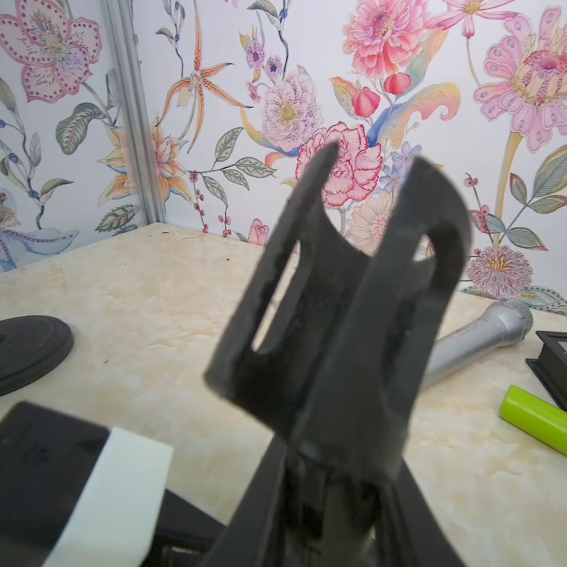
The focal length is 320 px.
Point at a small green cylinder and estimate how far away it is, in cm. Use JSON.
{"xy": [535, 416], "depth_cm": 27.3}
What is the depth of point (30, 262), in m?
0.56
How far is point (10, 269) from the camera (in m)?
0.53
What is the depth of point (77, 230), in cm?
61.3
